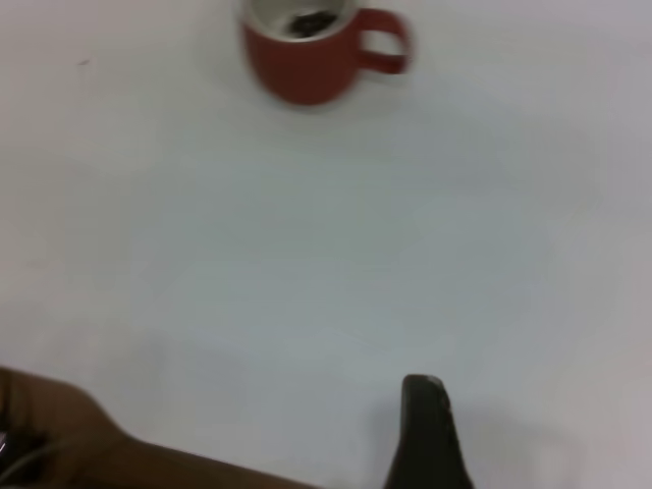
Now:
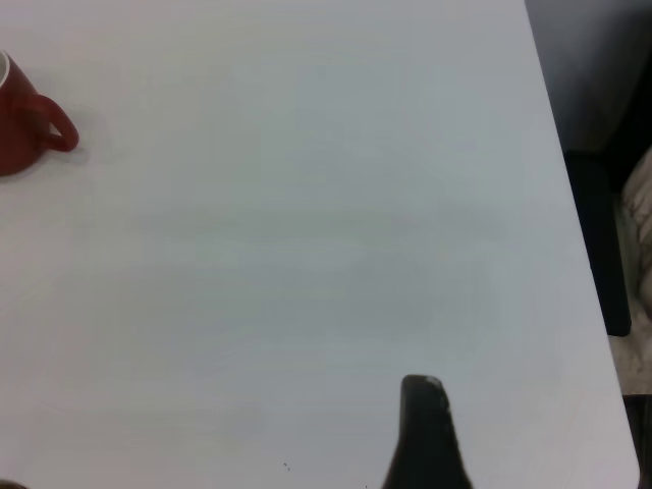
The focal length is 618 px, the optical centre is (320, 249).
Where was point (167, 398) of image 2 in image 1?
[237, 343]
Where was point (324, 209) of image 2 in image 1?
[444, 162]
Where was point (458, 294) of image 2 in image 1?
[575, 301]
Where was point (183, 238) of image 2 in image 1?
[281, 166]
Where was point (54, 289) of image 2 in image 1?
[138, 196]
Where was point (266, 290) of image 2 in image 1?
[359, 247]
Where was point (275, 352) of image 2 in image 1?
[356, 320]
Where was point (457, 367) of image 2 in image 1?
[551, 383]
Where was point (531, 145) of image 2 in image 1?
out of view
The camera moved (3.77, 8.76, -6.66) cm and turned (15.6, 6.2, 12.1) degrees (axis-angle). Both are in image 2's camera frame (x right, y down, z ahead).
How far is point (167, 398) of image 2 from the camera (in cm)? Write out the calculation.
In image 1: (237, 343)
Lens distortion: small
With the camera's turn undone = (237, 343) rotated by (-15.6, -6.2, -12.1) degrees = (200, 555)
Shift in y = 555 - 398 = 157 px
Pixels from centre = 555 - 249 = 306 px
Depth = (focal length * move down - pixels from centre * move ahead) / shift = (618 * 8.76 - 306 * (-6.66)) / 157 = (5413.68 - (-2037.96)) / 157 = 7451.64 / 157 = 47.5 cm
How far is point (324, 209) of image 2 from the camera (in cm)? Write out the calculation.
In image 1: (444, 162)
Lens distortion: small
With the camera's turn undone = (444, 162) rotated by (-15.6, -6.2, -12.1) degrees = (372, 314)
Shift in y = 314 - 209 = 105 px
Pixels from centre = 314 - 249 = 65 px
Depth = (focal length * move down - pixels from centre * move ahead) / shift = (618 * 8.76 - 65 * (-6.66)) / 105 = (5413.68 - (-432.9)) / 105 = 5846.58 / 105 = 55.7 cm
